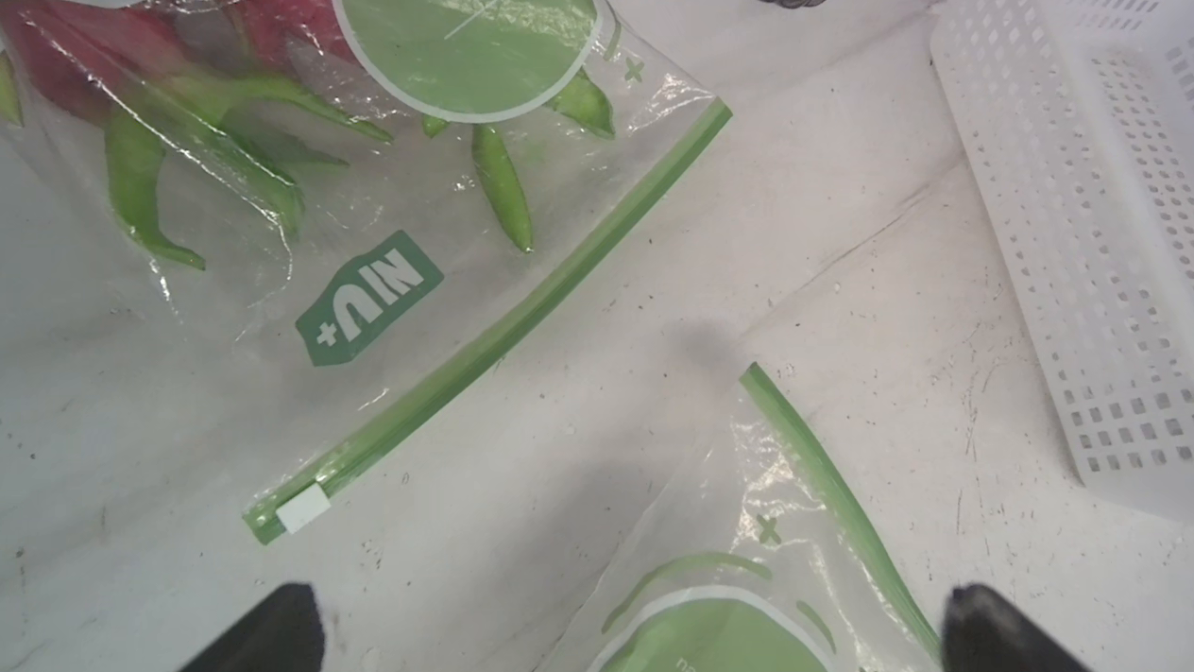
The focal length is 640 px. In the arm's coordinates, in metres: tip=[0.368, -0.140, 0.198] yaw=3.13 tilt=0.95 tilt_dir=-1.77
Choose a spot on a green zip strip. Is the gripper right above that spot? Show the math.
Green zip strip: at (363, 449)
Where the gripper would land: (530, 606)
Offset right in the picture ≈ -0.065 m
Offset up in the picture ≈ 0.046 m
Picture right, in the arm's axes = (cos(yaw), sin(yaw)) = (cos(3.13), sin(3.13)) = (-1.000, 0.012)
Picture up, in the arm's axes = (-sin(yaw), cos(yaw)) = (-0.012, -1.000)
Move = offset right × picture right + offset up × picture up = -0.065 × (-1.000, 0.012) + 0.046 × (-0.012, -1.000) = (0.064, -0.047) m
Target = tip + move = (0.368, -0.140) + (0.064, -0.047) = (0.432, -0.187) m
Distance to move = √(0.064² + (-0.047)²) = 0.079 m
Lined up (within 0.02 m)? 0.079 ≥ 0.02, so no
